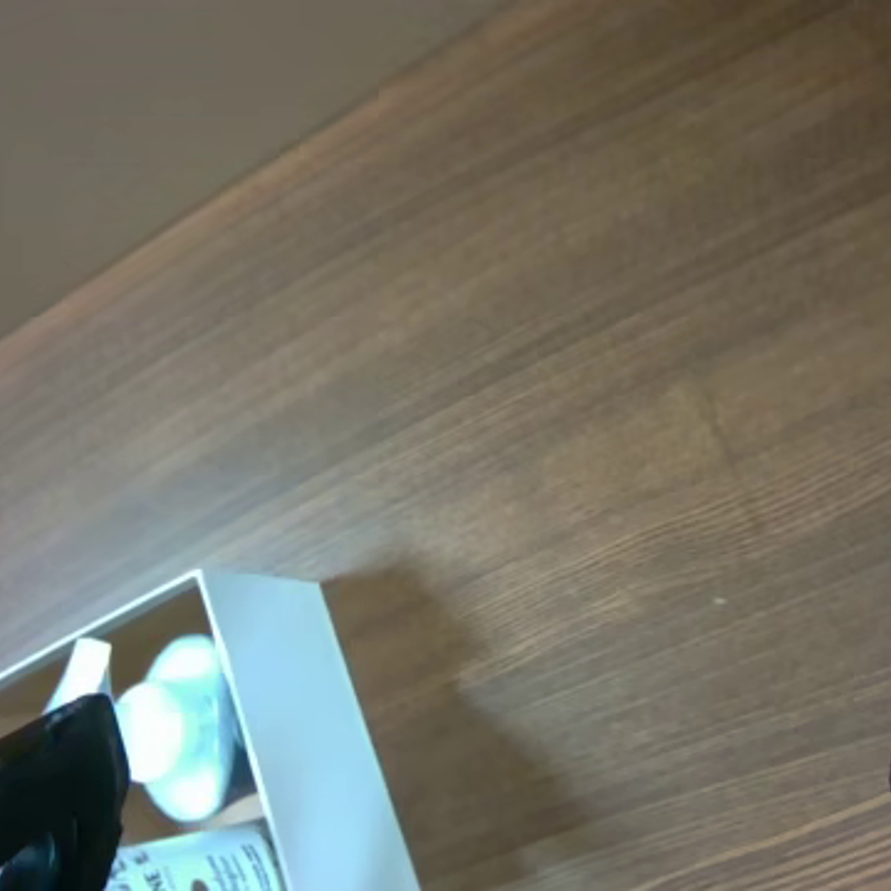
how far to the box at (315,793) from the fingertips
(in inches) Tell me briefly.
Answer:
Roughly 12.7 inches.
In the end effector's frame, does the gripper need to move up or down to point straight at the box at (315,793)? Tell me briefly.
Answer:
The gripper should go down.
